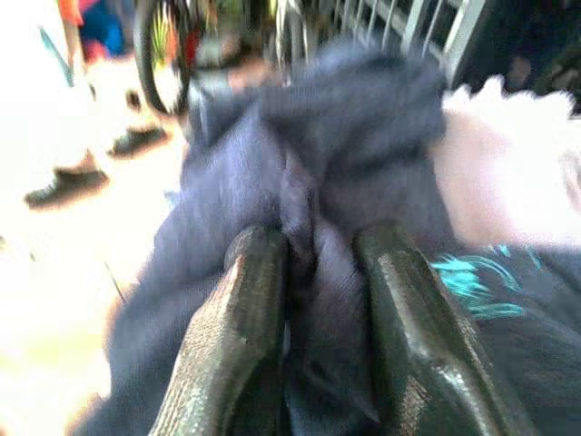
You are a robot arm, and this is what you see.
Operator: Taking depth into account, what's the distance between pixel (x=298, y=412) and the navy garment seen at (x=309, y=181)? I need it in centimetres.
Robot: 5.5cm
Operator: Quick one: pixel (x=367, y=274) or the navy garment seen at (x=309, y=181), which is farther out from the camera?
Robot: the navy garment seen at (x=309, y=181)
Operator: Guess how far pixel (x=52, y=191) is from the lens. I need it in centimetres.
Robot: 103.1cm
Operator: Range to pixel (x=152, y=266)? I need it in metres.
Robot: 0.107m
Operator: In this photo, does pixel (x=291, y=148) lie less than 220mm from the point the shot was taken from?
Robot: yep
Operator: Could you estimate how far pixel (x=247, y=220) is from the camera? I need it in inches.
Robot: 3.9in
